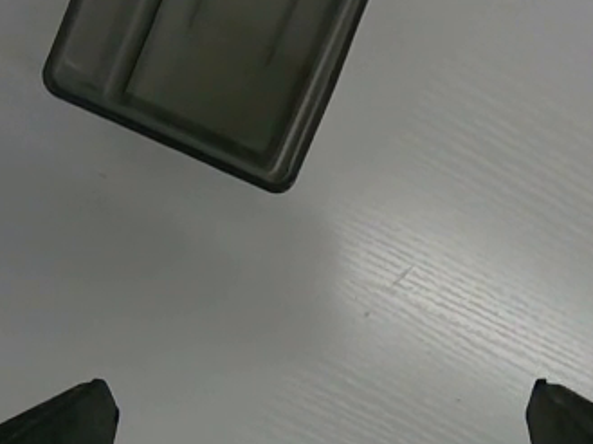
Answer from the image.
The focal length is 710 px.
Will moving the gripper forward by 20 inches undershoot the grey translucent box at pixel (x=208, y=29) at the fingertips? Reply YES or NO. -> NO.
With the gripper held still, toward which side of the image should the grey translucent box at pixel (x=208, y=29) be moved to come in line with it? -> Right.
